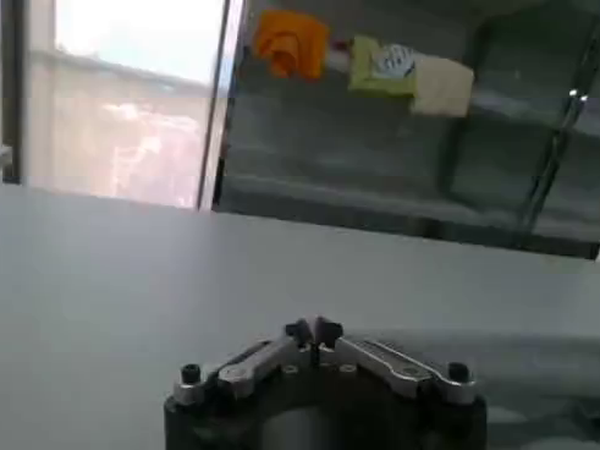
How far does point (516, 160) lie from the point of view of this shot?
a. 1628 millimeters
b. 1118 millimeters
a.
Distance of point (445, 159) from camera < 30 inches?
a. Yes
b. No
b.
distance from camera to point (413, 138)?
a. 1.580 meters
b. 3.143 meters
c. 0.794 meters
a.
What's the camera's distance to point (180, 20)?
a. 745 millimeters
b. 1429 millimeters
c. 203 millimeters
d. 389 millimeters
b.
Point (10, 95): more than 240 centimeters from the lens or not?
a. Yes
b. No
b.
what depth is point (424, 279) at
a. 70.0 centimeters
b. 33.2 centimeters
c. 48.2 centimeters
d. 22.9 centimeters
c.
